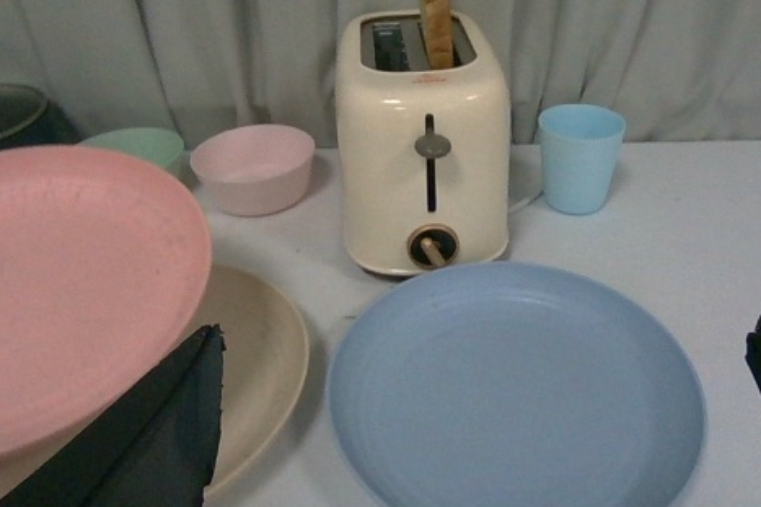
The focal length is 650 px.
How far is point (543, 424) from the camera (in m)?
0.395
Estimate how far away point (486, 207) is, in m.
0.497
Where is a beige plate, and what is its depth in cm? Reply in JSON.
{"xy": [264, 330], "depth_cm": 45.9}
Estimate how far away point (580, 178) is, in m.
0.585
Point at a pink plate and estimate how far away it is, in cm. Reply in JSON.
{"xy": [46, 266], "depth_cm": 42.1}
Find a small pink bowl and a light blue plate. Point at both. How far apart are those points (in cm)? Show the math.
Small pink bowl: at (232, 158), depth ≈ 67.0 cm
Light blue plate: at (514, 408), depth ≈ 40.7 cm
Difference across the image ≈ 29.9 cm
Depth difference = 67.0 - 40.7 = 26.3 cm
Total distance = √(difference across the image² + depth difference²) = √(29.9² + 26.3²) = 39.8 cm
